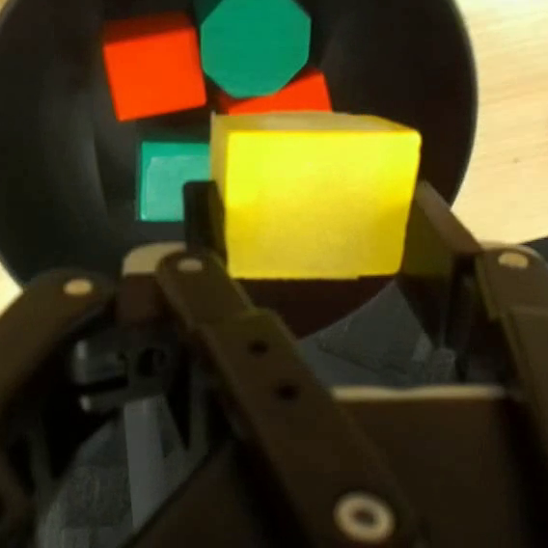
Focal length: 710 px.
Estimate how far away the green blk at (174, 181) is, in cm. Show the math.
Actual span ≈ 3.3 cm
Edge pixels: (174, 141), (174, 222)
Span in the image = 222 - 141 = 81 px
Depth = focal length × actual span / span in the image = 710 × 3.3 / 81 = 28.9 cm
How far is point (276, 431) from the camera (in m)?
0.077
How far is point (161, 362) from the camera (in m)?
0.120
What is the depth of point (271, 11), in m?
0.229
